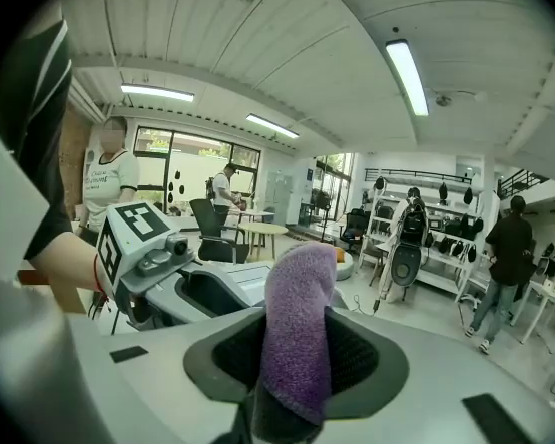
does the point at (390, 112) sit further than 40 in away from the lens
Yes

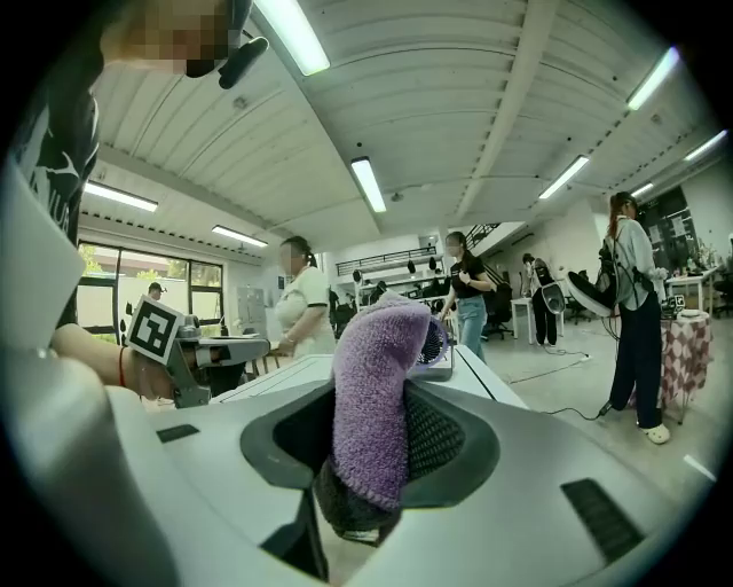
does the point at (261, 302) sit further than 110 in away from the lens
Yes

